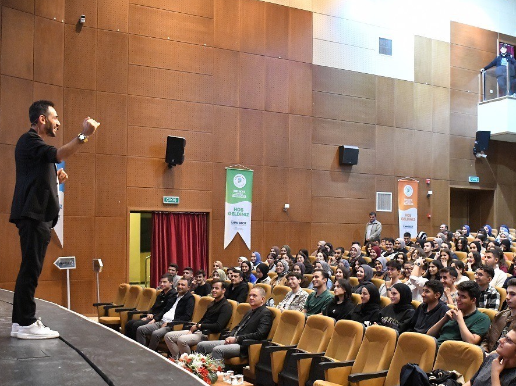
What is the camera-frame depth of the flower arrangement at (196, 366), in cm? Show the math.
Edges: (180, 356), (217, 379)
Physical size parallel to the image plane ~ 33.6 cm
Apparent size = sqrt((217 - 180)**2 + (379 - 356)**2) = 44 px
Focal length ~ 590 px
Depth = focal length * physical size / apparent size = 590 * 33.6 / 44 = 450.5 cm
